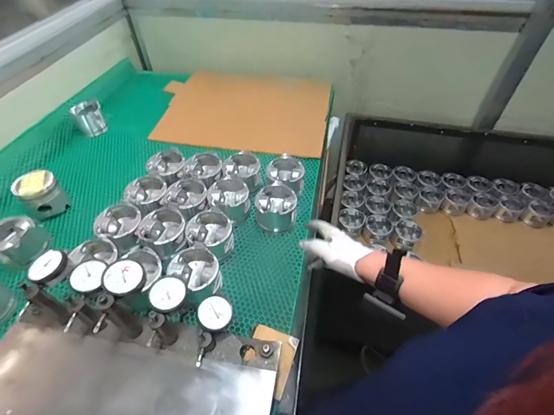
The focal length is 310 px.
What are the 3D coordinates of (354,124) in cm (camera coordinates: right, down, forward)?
(38.7, -41.2, 156.2)

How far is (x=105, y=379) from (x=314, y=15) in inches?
64.85

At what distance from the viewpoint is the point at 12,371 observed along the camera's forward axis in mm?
466

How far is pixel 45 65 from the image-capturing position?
101.2 cm

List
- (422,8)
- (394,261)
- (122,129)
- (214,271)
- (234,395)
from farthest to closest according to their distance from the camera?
(422,8) → (122,129) → (214,271) → (394,261) → (234,395)

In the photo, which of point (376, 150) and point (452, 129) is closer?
point (452, 129)

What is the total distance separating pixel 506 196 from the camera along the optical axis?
151.7 centimetres

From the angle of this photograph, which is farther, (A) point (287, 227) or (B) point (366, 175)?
(B) point (366, 175)

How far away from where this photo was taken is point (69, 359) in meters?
0.471

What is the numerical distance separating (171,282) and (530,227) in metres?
1.669

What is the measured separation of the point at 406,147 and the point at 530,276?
863mm

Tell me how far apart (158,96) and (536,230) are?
1.798 metres

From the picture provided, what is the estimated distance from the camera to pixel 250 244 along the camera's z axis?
30.56 inches

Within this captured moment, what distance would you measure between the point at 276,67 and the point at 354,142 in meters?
0.666

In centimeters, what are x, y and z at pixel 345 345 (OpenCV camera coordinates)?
(25.8, 52.0, 117.8)

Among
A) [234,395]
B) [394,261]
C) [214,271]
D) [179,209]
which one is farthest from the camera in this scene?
[179,209]

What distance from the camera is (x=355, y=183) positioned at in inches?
61.71

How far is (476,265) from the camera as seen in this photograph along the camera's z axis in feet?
5.086

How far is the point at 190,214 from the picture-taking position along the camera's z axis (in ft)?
2.577

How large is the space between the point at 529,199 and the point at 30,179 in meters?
1.984

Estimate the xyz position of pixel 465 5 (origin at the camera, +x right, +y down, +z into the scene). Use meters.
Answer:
(0.822, -0.881, 1.366)

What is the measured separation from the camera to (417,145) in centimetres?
162.4

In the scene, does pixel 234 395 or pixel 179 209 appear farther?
pixel 179 209
